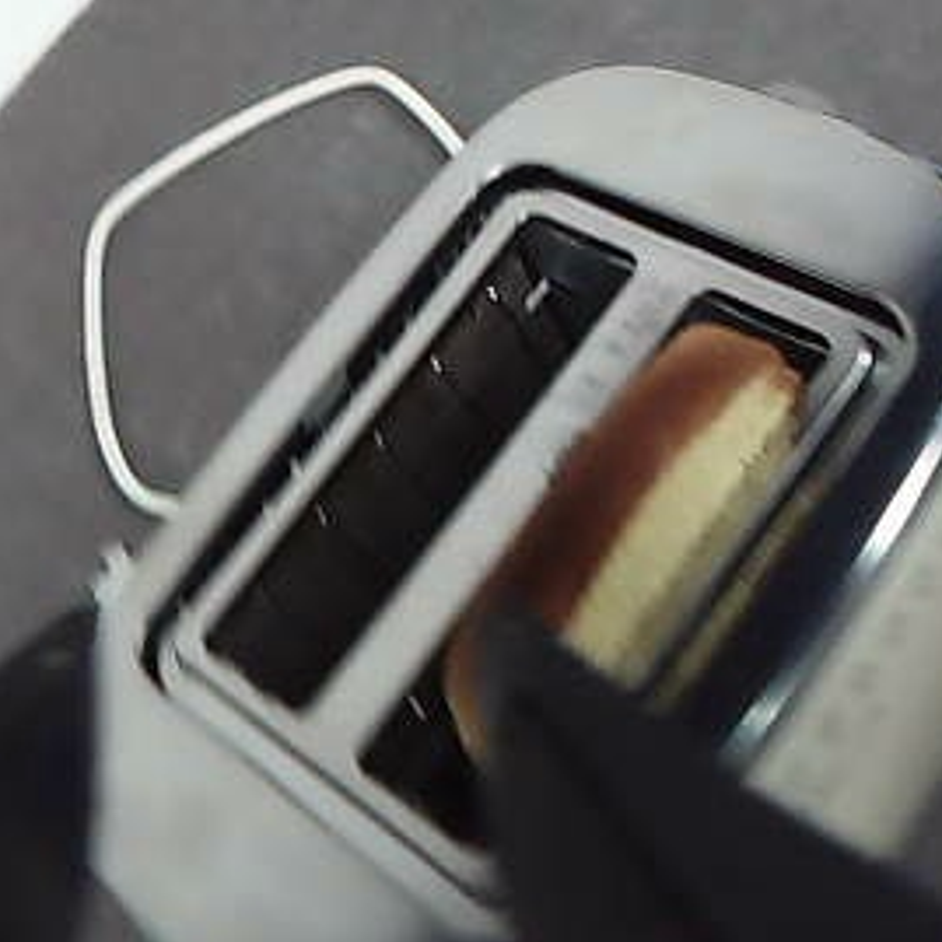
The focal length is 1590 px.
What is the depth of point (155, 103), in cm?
75.8
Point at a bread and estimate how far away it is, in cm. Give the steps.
Pixel: (677, 456)
Opposite edges: (544, 497), (688, 591)
Apparent size = √((688 − 544)² + (591 − 497)²) = 172 px
Real size ≈ 4.0 cm
Distance = focal length × real size / apparent size = 1590 × 4.0 / 172 = 37.0 cm
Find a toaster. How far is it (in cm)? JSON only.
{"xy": [288, 831], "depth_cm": 34.9}
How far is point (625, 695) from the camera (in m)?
0.108
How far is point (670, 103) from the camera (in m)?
0.407
